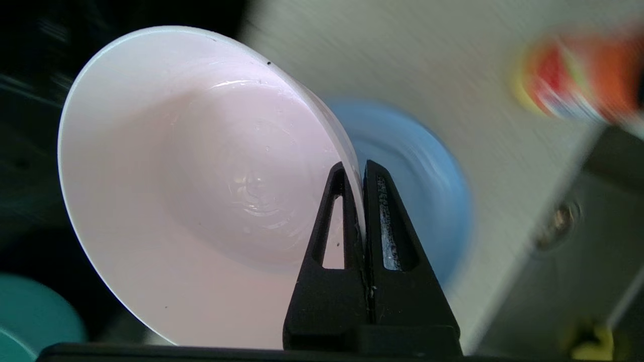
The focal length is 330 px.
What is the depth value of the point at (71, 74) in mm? About 202 mm
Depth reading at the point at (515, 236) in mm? About 298 mm
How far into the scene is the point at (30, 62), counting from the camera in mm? About 192 mm
